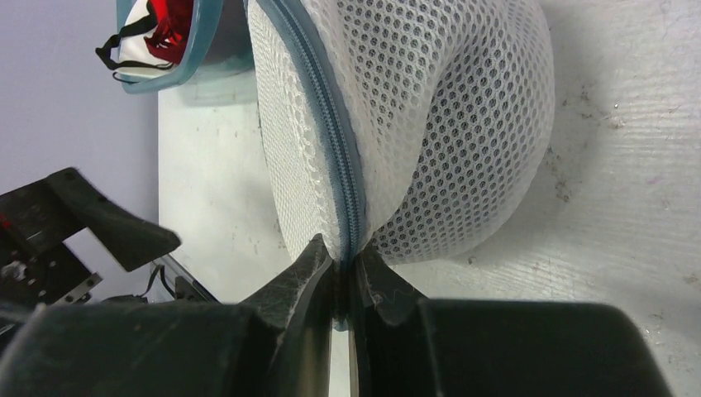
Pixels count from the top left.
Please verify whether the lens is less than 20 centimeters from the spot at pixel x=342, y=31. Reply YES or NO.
YES
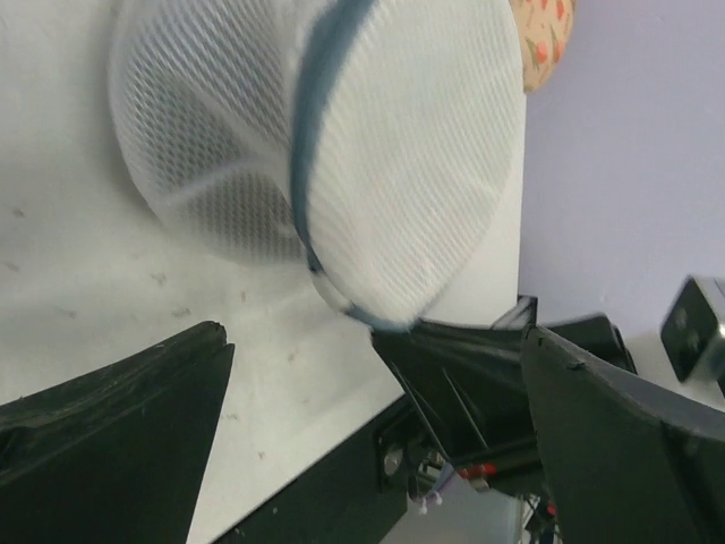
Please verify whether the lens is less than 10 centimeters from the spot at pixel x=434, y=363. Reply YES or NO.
NO
